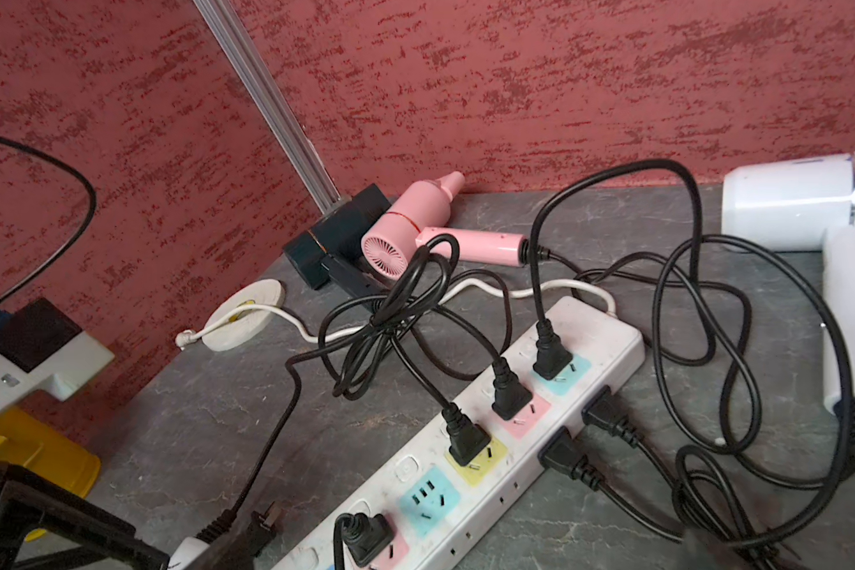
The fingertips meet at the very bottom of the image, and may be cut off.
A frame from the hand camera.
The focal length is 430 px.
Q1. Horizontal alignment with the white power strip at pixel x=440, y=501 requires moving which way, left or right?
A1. left

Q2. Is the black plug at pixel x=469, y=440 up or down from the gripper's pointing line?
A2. down

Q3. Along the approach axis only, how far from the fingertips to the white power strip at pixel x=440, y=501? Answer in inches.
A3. 5.4 inches

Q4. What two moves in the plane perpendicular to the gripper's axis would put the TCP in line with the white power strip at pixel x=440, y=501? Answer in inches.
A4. left by 0.7 inches / down by 5.4 inches

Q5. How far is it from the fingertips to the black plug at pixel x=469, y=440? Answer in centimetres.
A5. 19.5 centimetres

